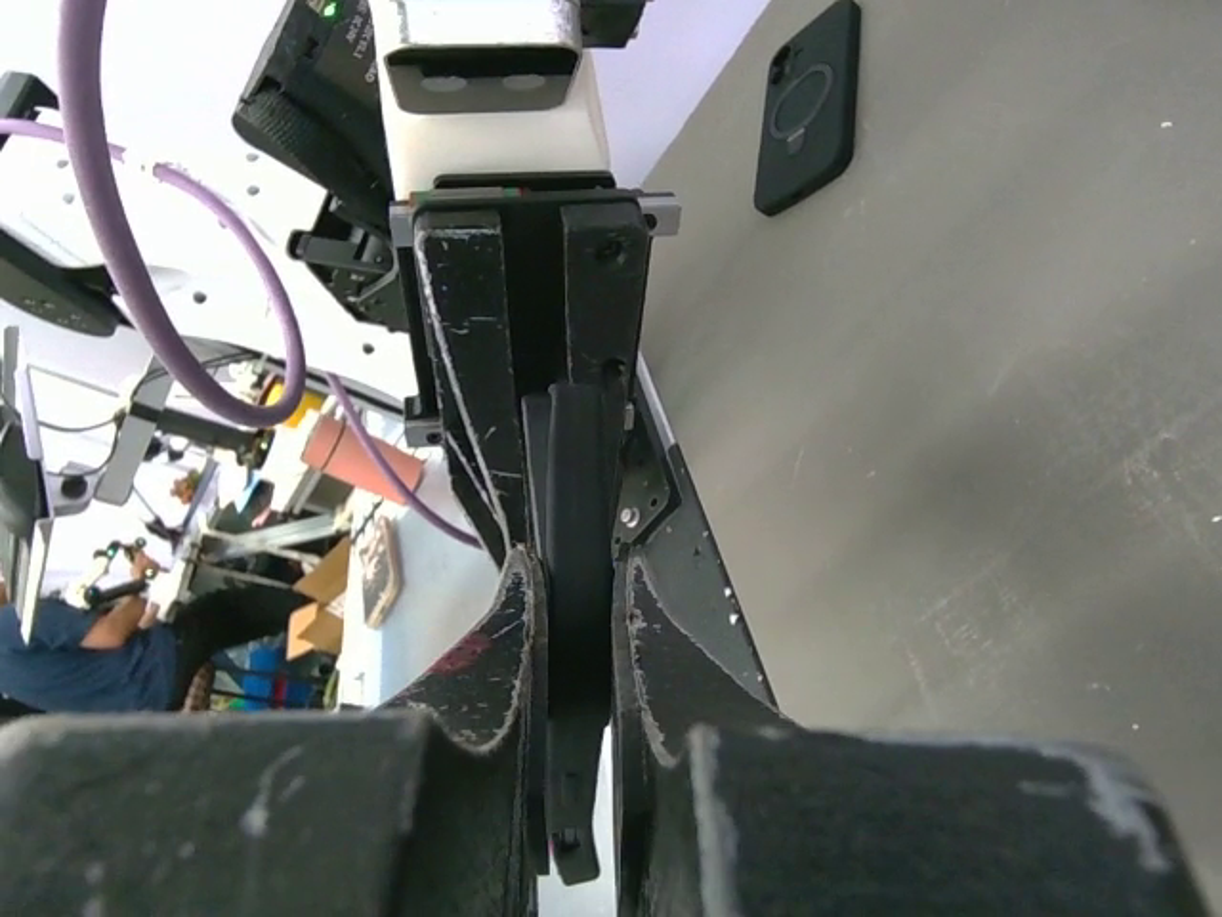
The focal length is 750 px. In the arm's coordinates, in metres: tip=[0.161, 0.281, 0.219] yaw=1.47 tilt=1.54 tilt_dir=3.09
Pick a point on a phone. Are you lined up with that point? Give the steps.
Phone: pixel (808, 138)
Where the gripper would land if it went straight down: (1077, 750)
Gap right in the picture ≈ -0.018 m
Gap up in the picture ≈ 0.385 m
Picture right, in the arm's axes = (cos(yaw), sin(yaw)) = (cos(1.47), sin(1.47)) = (0.101, 0.995)
Picture up, in the arm's axes = (-sin(yaw), cos(yaw)) = (-0.995, 0.101)
Move = gap right · picture right + gap up · picture up = -0.018 · (0.101, 0.995) + 0.385 · (-0.995, 0.101) = (-0.385, 0.021) m
New position = tip + move = (0.161, 0.281) + (-0.385, 0.021) = (-0.224, 0.302) m
Distance to move = √((-0.385)² + 0.021²) = 0.386 m
Lined up (within 0.02 m)? 0.386 ≥ 0.02, so no
